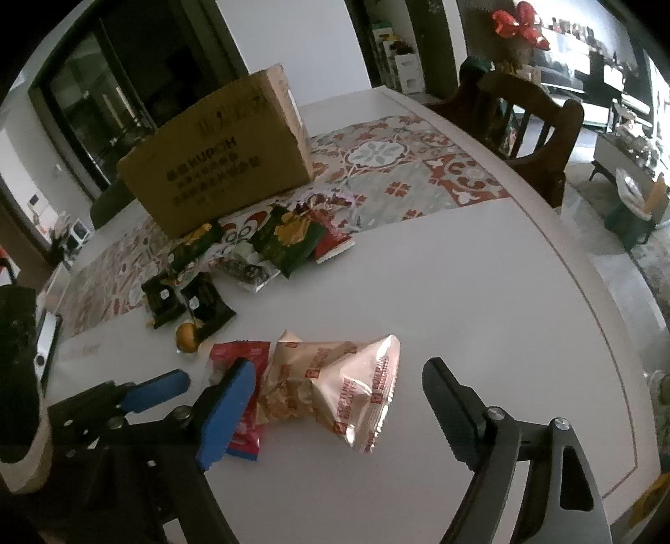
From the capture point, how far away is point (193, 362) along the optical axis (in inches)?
7.45

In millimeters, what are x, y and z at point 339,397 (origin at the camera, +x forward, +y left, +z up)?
(113, 0, -51)

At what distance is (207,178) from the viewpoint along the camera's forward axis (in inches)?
10.11

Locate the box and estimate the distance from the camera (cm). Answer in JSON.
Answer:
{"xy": [218, 167], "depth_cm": 24.9}

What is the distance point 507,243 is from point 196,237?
1.096 ft

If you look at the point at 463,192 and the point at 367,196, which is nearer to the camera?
the point at 463,192

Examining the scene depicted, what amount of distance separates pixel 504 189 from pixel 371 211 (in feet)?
0.459

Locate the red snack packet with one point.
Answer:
(241, 351)

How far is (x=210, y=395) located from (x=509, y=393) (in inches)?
5.93

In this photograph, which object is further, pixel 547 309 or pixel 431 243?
pixel 431 243

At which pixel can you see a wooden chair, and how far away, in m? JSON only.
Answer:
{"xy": [527, 121], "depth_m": 0.304}

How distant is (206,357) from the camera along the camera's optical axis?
0.188m

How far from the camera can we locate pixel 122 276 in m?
0.341

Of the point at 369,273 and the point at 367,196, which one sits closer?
the point at 369,273

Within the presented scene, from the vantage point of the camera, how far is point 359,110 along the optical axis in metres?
0.434

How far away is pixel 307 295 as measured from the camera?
0.645ft

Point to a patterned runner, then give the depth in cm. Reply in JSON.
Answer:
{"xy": [398, 167], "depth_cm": 26.8}

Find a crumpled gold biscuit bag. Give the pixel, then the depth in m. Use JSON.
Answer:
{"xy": [335, 384], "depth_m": 0.116}

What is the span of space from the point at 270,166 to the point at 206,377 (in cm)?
22.7

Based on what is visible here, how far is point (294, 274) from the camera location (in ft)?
0.696

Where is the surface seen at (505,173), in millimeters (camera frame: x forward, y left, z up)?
(215, -178, 123)

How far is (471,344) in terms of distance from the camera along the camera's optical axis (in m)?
0.140
